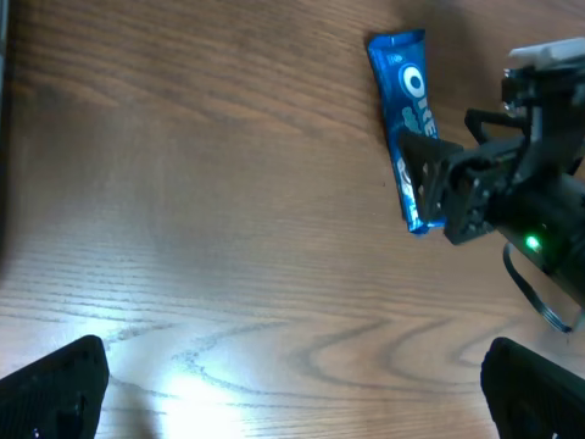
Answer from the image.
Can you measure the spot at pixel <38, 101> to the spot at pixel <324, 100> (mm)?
roughly 240 mm
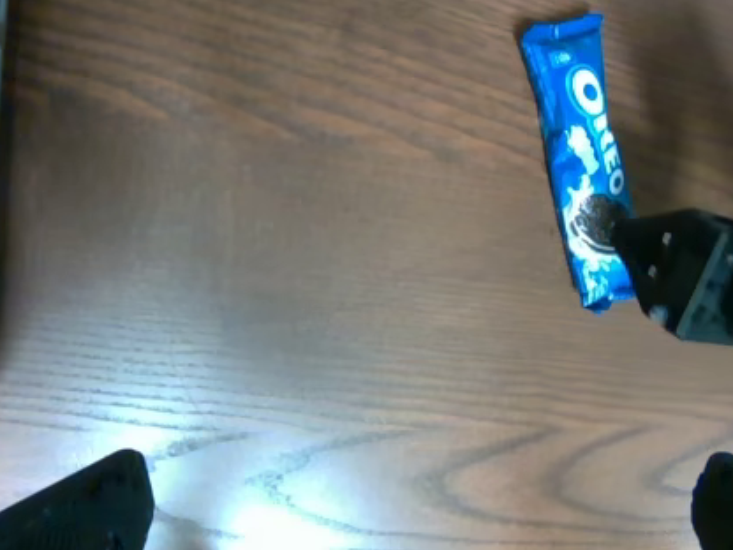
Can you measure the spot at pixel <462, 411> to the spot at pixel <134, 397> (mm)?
roughly 208 mm
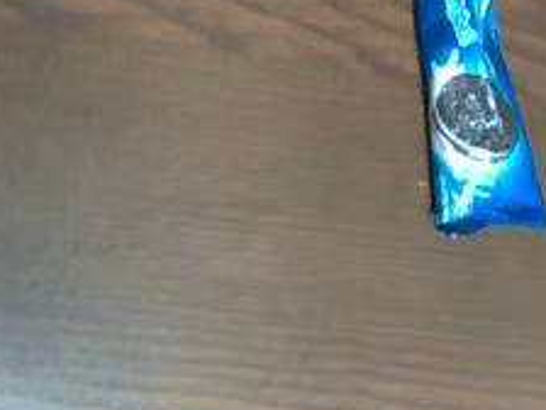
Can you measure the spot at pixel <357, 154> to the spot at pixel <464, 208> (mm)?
roughly 70 mm
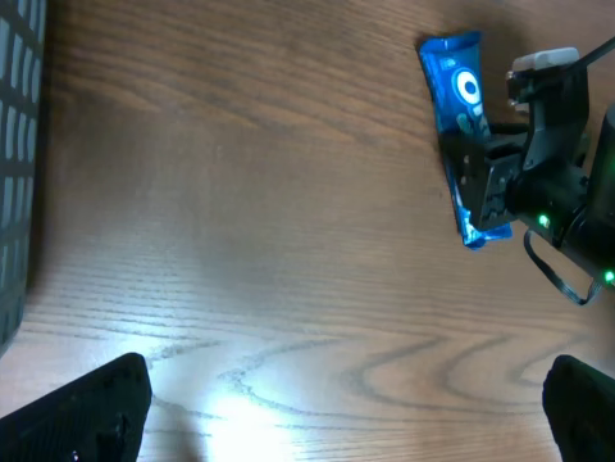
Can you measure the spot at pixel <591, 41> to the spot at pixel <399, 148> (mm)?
roughly 262 mm
